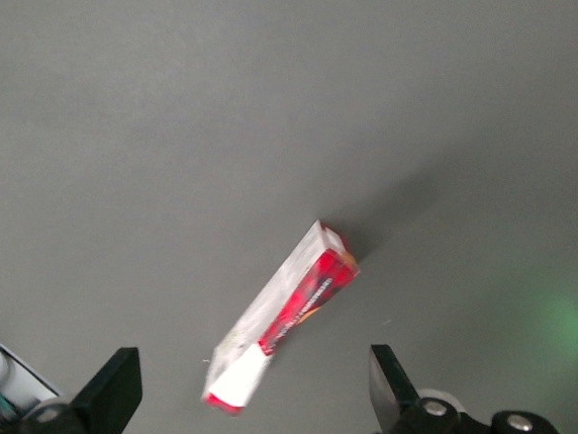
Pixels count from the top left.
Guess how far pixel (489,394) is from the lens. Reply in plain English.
The camera is separated from pixel (489,394) by 0.547 m.
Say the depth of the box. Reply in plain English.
From where the picture was taken, the box is about 0.372 m away.
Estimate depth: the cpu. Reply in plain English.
I can't tell, because I don't see any cpu.
